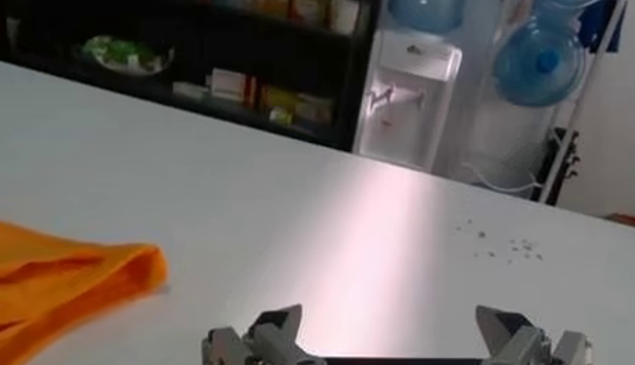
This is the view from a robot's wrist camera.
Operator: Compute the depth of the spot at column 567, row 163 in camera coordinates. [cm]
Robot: 172.3cm.
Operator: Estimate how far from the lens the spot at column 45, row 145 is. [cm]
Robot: 57.2cm.
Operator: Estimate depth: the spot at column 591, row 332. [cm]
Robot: 38.8cm.
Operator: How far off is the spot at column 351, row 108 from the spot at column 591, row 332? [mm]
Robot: 1368mm.
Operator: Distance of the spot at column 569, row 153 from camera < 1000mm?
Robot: No.
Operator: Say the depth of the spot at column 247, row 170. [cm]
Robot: 59.4cm.
